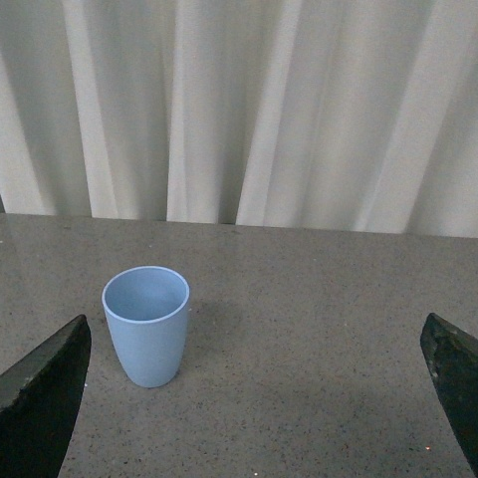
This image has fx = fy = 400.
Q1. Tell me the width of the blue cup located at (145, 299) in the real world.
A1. about 6.9 centimetres

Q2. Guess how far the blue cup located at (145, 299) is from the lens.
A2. about 40.9 centimetres

